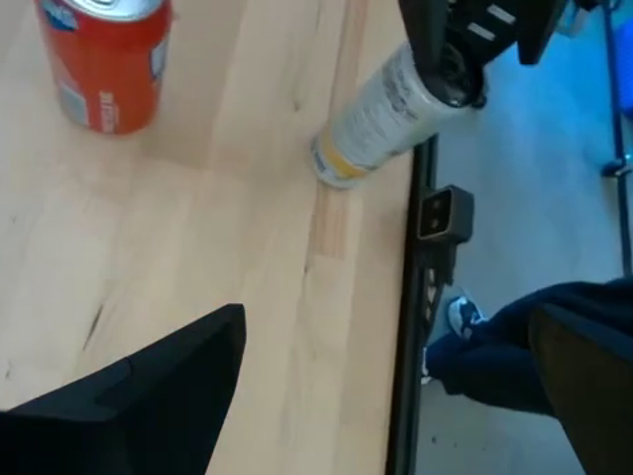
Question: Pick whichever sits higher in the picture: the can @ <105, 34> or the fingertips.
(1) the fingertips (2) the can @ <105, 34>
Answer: 2

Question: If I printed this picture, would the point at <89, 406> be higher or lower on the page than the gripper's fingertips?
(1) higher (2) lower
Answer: 2

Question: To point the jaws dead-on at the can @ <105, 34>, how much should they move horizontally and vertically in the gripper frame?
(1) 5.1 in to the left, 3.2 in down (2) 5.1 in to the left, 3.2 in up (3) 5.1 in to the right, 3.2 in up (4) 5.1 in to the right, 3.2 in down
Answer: 2

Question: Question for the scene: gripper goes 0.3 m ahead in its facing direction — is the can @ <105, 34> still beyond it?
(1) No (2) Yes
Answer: 1

